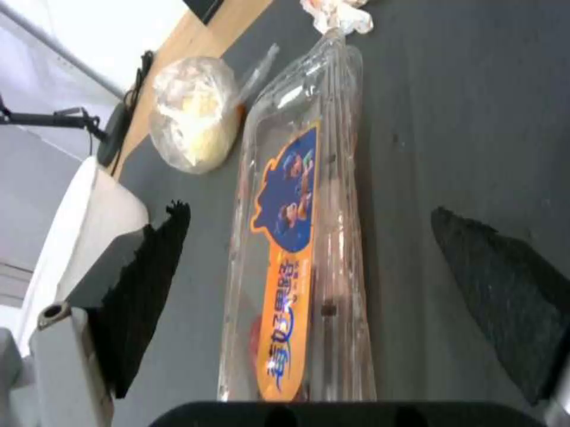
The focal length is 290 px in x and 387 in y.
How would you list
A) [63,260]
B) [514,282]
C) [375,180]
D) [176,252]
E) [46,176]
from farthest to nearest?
[46,176], [63,260], [375,180], [176,252], [514,282]

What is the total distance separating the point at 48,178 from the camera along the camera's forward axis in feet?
3.389

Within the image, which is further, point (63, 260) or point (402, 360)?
point (63, 260)

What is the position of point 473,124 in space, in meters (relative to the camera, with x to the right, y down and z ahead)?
(0.106, -0.039, 0.163)

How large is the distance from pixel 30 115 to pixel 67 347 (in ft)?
2.912

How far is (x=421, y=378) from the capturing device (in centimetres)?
14.7

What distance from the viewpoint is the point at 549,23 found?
0.153 meters

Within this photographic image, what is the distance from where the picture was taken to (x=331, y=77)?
0.691ft

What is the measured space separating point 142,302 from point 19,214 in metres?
1.204

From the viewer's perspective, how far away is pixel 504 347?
8.3cm

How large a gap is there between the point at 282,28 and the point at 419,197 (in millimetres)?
243

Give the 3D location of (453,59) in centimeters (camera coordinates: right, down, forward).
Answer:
(10.6, -7.5, 18.2)

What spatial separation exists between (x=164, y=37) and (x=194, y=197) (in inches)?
23.26

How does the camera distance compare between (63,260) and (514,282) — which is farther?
(63,260)

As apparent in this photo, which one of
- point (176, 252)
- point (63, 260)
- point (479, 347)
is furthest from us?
point (63, 260)

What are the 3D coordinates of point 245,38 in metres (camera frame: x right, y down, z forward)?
(-0.060, -0.190, 0.412)

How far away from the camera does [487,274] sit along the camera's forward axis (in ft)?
0.295

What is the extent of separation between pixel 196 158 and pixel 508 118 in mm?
281

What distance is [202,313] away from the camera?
0.899 ft

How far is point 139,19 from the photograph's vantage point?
745mm

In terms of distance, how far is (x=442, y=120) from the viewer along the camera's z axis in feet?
0.576

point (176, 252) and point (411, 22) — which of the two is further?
point (411, 22)

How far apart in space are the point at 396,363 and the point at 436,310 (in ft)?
0.098
